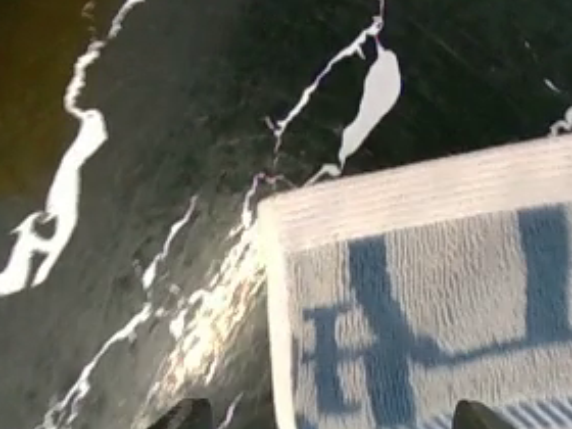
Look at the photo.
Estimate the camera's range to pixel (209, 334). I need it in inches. about 7.7 inches
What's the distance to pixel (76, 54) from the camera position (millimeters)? about 206 millimeters
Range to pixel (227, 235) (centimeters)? about 19.5 centimeters
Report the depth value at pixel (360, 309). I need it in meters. about 0.186 meters
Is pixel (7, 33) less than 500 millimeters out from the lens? yes
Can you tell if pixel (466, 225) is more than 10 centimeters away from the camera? yes
